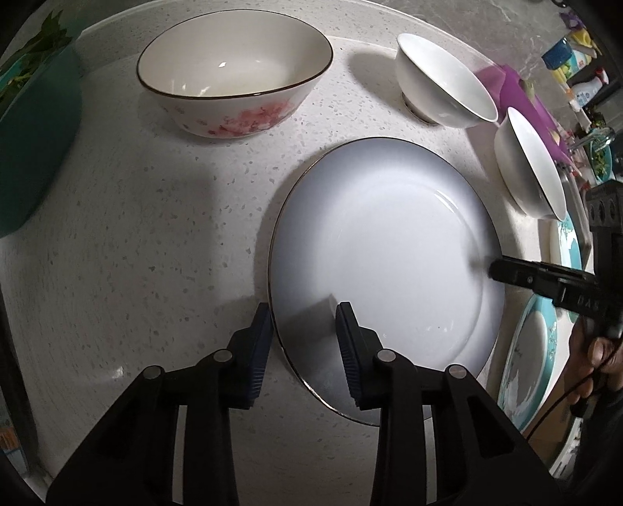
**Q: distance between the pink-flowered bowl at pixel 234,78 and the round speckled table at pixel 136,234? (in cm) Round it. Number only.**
13

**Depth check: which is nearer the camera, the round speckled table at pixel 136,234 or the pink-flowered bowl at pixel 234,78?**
round speckled table

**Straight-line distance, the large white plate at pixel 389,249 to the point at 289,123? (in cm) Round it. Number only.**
11

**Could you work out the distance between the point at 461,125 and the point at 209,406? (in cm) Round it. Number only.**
24

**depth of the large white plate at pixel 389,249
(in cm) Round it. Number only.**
15

